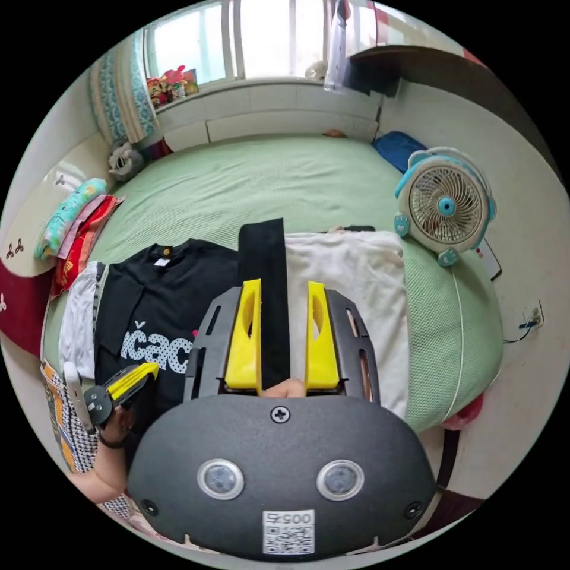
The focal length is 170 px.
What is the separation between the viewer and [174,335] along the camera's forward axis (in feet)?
0.940

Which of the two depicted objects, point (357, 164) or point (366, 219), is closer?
point (366, 219)

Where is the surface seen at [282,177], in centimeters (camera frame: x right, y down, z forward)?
(-1.5, -40.6, 52.7)

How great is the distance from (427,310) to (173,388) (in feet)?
1.794

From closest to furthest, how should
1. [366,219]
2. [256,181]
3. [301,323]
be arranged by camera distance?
[301,323]
[366,219]
[256,181]

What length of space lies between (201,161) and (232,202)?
581 millimetres

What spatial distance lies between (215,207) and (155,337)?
15.67 inches

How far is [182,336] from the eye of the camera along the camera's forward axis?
285 millimetres

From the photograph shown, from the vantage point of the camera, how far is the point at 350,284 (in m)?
0.207

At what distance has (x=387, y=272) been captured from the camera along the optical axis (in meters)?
0.206

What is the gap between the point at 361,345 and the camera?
0.237 ft

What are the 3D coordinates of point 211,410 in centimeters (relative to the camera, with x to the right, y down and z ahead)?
(-2.6, 4.1, 4.4)

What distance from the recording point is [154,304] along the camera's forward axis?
0.315 metres

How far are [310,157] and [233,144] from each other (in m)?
0.560

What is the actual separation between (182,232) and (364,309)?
490mm

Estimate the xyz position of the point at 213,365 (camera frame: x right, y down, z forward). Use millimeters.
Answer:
(-32, 33, 63)

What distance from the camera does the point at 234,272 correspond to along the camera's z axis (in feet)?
1.110

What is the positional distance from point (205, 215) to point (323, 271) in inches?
16.36

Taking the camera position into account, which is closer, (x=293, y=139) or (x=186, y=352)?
(x=186, y=352)

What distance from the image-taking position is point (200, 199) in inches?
19.10

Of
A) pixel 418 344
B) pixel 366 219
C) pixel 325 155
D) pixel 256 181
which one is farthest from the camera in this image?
pixel 325 155

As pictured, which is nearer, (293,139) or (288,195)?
(288,195)

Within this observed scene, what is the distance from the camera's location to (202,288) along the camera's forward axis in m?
0.326
